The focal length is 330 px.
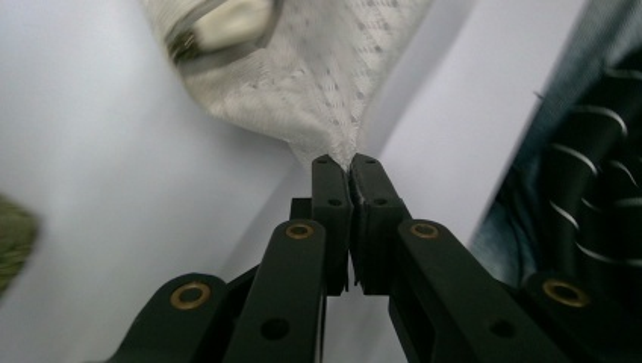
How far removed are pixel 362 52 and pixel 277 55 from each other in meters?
0.029

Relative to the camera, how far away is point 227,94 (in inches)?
4.08

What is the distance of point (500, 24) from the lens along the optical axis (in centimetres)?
13.4

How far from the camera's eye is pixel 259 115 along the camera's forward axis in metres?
0.102

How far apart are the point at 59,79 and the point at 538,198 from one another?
23.3cm

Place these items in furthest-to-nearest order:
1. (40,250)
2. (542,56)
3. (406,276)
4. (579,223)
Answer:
(579,223)
(542,56)
(40,250)
(406,276)

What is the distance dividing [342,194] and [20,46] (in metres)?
0.127

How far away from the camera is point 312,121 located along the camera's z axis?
0.105 m

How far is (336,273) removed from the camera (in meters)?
0.081

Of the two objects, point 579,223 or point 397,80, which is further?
point 579,223

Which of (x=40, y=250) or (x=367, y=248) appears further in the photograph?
(x=40, y=250)

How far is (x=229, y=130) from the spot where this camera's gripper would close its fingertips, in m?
0.046

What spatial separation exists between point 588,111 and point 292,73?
0.186 meters

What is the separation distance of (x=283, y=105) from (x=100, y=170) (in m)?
0.067

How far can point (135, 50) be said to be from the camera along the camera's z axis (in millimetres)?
119

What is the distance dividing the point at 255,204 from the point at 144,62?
2.60 inches

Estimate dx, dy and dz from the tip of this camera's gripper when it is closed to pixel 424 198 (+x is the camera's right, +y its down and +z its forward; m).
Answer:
(0.028, 0.004, 0.008)

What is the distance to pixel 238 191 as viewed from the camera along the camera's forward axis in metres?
0.114

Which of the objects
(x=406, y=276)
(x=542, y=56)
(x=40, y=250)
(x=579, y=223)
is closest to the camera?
(x=406, y=276)

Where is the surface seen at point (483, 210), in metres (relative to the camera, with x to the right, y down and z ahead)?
(0.060, 0.011, 0.121)

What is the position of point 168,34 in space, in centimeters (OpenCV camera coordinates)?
(-4.6, -4.5, 9.8)

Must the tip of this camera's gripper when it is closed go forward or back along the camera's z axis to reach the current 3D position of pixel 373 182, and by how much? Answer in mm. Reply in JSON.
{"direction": "back", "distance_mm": 24}

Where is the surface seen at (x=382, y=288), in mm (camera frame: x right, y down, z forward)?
(15, 26, 81)

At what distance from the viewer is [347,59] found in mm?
107

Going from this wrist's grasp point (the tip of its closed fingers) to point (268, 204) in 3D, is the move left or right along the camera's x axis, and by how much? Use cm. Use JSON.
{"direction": "left", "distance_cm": 2.8}

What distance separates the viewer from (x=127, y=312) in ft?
0.346

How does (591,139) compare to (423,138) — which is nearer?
(423,138)
